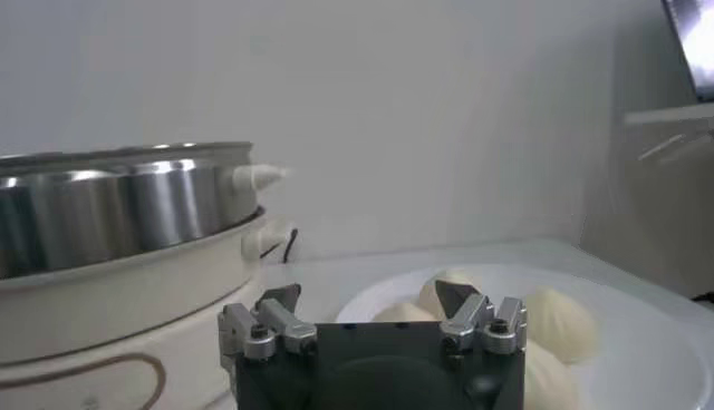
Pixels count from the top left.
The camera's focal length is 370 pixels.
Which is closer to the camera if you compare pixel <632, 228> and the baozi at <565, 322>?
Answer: That's the baozi at <565, 322>.
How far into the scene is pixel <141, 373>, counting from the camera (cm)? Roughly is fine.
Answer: About 27 cm from the camera.
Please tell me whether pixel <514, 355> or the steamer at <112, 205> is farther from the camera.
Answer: The steamer at <112, 205> lies farther out.
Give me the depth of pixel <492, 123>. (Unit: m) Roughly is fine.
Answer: Depth: 0.71 m.
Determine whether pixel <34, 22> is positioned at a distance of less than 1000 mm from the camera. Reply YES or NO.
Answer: YES
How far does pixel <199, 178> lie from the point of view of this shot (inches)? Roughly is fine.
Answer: Estimated at 12 in.
